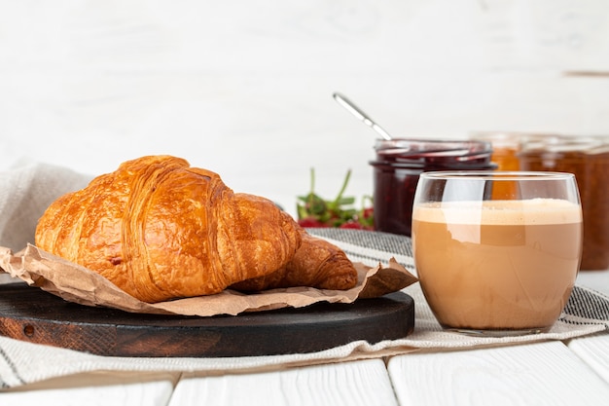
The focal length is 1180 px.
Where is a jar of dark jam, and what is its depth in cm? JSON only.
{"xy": [409, 168], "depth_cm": 75.5}
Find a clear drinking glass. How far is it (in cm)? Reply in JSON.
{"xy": [497, 247], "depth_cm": 56.1}
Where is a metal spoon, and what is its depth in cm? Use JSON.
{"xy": [360, 115], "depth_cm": 75.1}
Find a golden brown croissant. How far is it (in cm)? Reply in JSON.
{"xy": [168, 230], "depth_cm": 56.0}
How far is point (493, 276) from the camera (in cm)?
56.4
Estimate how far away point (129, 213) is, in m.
0.56
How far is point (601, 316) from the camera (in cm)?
60.8
